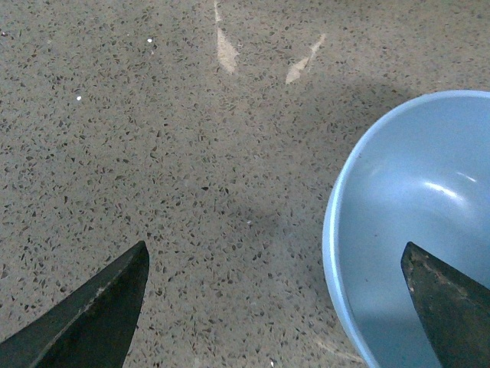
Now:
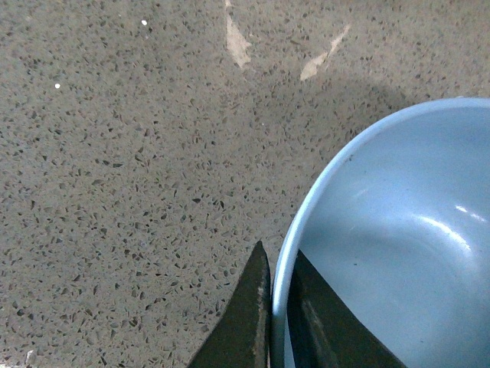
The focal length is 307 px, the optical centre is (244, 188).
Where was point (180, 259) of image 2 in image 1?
[194, 238]
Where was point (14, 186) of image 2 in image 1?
[49, 185]
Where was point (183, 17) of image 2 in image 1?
[182, 34]
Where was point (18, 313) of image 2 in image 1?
[61, 290]
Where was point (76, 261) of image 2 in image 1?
[107, 244]
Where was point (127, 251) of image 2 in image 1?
[149, 233]
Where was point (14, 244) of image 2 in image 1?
[52, 233]
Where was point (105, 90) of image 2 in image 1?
[120, 99]
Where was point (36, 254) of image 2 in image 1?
[72, 241]
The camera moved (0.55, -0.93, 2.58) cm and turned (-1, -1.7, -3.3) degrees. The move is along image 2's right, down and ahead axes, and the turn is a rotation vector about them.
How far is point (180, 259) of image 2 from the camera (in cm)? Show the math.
In image 1: (194, 238)
Lens distortion: small
With the camera's turn undone = (194, 238) rotated by (1, 1.7, 3.3) degrees = (201, 230)
Disparity in y = 230 - 259 = -29 px
Pixels from centre = 230 - 188 = 42 px
Depth = (focal length * move down - pixels from centre * move ahead) / disparity = (307 * (-0.93) - 42 * 2.58) / (-29) = (-285.51 - 108.36) / (-29) = -393.87 / (-29) = 13.6 cm
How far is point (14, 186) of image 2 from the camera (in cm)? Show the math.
In image 1: (49, 185)
Lens distortion: small
With the camera's turn undone = (49, 185) rotated by (1, 1.7, 3.3) degrees = (62, 169)
Disparity in x = 62 - 14 = 48 px
Pixels from centre = 62 - 244 = -182 px
Depth = (focal length * move right - pixels from centre * move ahead) / disparity = (307 * 0.55 - (-182) * 2.58) / 48 = (168.85 - (-469.56)) / 48 = 638.41 / 48 = 13.3 cm
